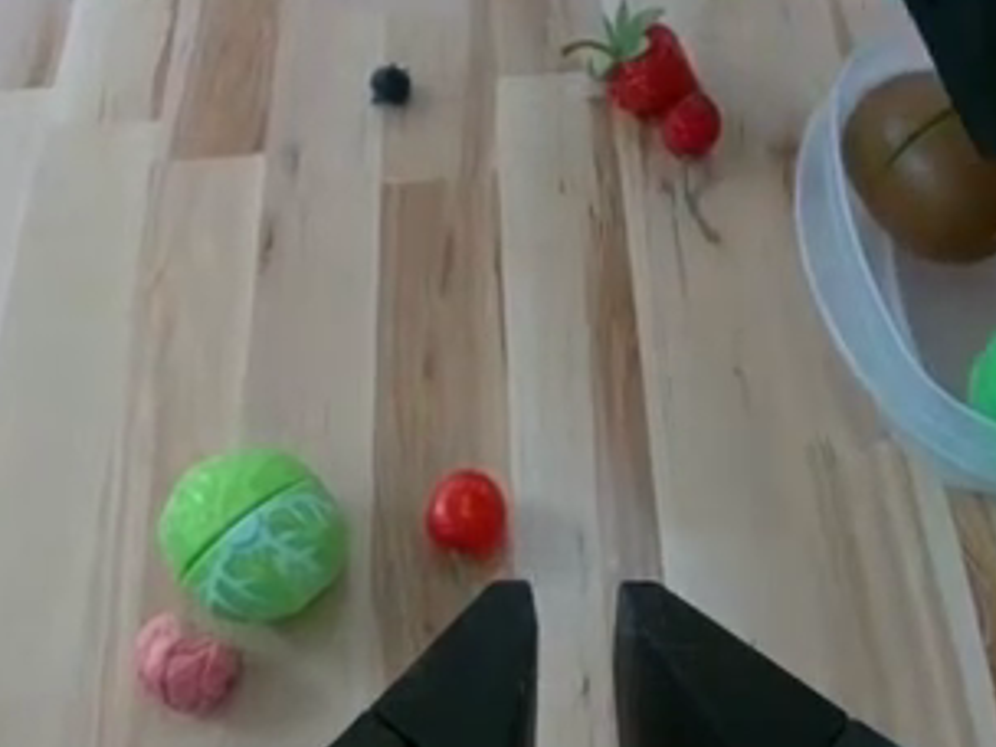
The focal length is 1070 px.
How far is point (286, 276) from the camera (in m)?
0.36
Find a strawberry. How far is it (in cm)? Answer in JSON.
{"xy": [637, 60], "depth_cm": 37.6}
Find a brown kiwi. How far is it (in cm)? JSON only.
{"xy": [951, 198], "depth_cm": 31.5}
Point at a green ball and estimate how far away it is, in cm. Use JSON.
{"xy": [250, 519], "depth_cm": 28.0}
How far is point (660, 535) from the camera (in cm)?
31.1
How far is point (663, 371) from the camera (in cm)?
33.6
